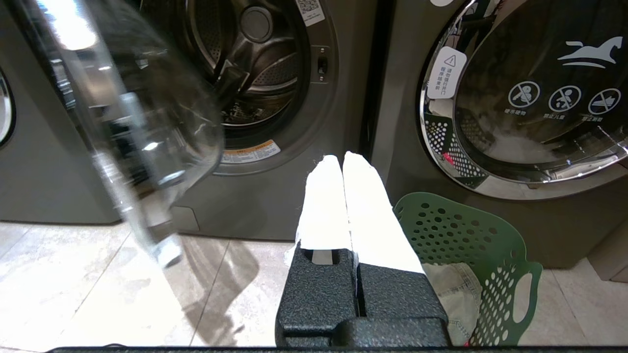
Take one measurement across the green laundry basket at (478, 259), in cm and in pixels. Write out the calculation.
Actual size ≈ 31.9 cm
Endpoints: (441, 197), (522, 333)
Apparent size = √((522 − 441)² + (333 − 197)²) = 158 px
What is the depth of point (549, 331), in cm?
84.5
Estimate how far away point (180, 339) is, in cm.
81.4
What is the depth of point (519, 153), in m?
0.73
